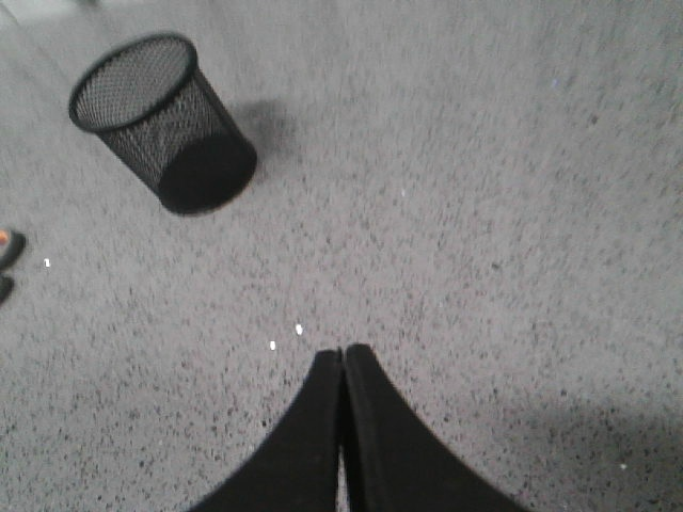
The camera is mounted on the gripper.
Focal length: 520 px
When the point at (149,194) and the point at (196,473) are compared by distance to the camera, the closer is the point at (196,473).
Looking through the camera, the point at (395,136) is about 369 millimetres away.
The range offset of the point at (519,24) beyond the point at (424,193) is 62 millimetres.
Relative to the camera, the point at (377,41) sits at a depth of 435 millimetres.
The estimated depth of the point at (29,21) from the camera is 671 millimetres.
